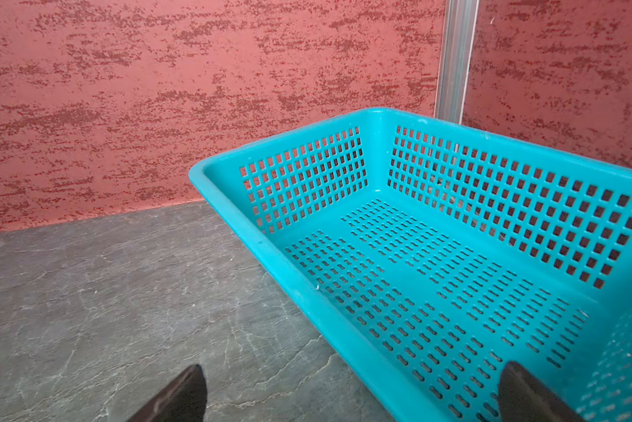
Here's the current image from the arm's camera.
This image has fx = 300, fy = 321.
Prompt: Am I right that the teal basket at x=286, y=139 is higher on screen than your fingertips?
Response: yes

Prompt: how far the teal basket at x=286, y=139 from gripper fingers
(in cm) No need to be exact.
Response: 27

